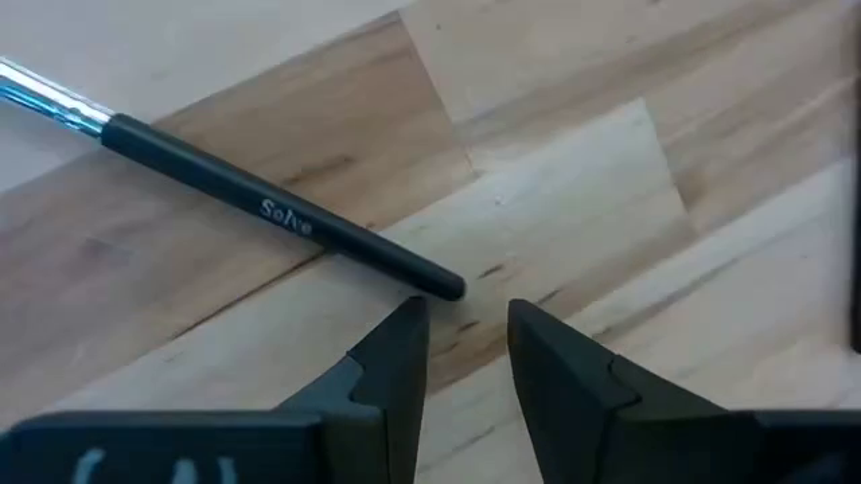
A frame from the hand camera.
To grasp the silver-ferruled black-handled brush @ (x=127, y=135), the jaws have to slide left.
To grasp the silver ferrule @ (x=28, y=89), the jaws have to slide left.
